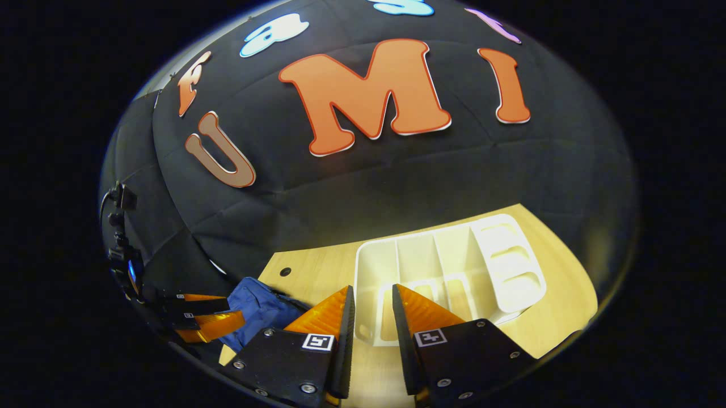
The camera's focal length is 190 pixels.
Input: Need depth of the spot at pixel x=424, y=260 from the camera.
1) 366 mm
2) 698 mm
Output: 1
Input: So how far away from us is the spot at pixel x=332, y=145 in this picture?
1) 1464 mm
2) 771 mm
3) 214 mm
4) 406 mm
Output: 4
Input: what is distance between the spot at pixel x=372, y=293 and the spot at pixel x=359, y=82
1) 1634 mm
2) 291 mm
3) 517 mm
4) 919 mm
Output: 3
